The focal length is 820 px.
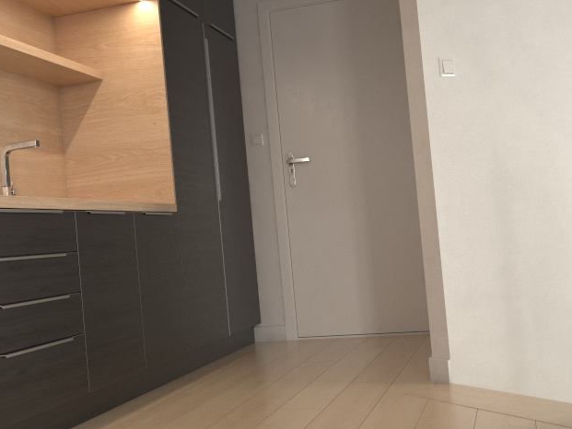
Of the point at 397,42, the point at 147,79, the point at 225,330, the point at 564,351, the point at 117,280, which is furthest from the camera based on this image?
the point at 397,42

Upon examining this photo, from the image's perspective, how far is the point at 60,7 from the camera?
13.2 feet

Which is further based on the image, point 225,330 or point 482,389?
point 225,330

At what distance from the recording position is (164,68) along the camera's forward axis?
4.02 m

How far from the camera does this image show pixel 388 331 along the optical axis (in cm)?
494

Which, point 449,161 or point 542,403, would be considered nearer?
point 542,403

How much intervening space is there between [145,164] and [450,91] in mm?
1536

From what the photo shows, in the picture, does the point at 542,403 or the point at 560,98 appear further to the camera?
the point at 560,98

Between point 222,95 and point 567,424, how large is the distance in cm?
296

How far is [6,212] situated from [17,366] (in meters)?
0.50

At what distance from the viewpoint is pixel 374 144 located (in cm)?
497

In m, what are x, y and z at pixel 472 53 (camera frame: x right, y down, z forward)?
(0.77, -0.67, 3.44)

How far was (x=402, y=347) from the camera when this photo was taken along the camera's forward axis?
14.4 ft

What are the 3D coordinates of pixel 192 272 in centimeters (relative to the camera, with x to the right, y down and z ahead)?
(-47, 29, 413)

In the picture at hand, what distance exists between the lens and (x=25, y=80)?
12.7 feet

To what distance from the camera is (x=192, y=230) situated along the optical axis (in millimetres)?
4179

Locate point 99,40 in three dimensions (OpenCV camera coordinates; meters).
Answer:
(-0.94, -0.89, 4.11)

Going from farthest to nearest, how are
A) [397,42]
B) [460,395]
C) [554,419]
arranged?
[397,42], [460,395], [554,419]

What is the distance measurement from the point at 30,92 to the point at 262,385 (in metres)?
1.79

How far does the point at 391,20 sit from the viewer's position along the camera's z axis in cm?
495

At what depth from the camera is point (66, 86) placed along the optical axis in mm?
4152

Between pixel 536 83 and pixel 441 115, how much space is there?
0.56 metres

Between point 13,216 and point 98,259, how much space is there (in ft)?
1.89
